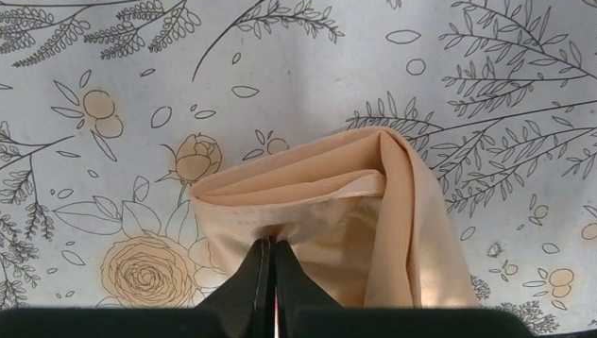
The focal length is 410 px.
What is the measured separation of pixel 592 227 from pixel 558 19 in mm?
88

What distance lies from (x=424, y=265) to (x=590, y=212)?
0.082 meters

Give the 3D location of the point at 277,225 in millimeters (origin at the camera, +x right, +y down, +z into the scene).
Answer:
(-8, 20, 143)

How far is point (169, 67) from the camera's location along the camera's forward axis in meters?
0.136

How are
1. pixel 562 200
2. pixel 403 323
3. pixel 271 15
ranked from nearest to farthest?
pixel 403 323 < pixel 271 15 < pixel 562 200

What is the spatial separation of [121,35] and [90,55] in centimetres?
1.3

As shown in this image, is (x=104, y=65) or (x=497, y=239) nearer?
(x=104, y=65)

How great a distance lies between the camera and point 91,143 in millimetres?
142

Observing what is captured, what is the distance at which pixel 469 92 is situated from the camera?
0.485ft

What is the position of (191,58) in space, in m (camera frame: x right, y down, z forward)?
(-0.036, -0.037, 0.135)

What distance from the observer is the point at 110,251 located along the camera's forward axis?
0.158 meters

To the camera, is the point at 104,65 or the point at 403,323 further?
the point at 104,65

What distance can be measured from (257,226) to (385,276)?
4.7 centimetres

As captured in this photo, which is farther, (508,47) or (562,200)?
(562,200)

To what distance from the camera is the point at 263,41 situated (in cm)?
13.5

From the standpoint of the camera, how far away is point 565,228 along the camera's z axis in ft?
0.564

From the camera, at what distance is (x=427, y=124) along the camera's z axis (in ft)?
0.494

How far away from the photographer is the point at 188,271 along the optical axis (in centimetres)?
16.4

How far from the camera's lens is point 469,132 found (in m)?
0.153

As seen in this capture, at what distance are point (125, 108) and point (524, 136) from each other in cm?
14.6

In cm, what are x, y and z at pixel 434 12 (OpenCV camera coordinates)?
(4.4, -5.1, 13.7)

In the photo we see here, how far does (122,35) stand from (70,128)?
0.038 metres

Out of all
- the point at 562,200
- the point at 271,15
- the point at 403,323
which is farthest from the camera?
the point at 562,200
